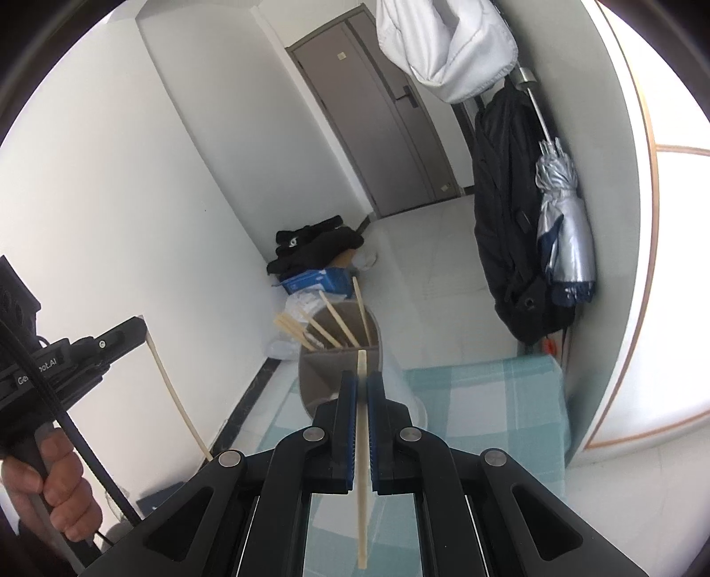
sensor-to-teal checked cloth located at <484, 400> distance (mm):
313
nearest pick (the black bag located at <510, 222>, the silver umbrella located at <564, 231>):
silver umbrella
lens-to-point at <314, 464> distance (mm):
70
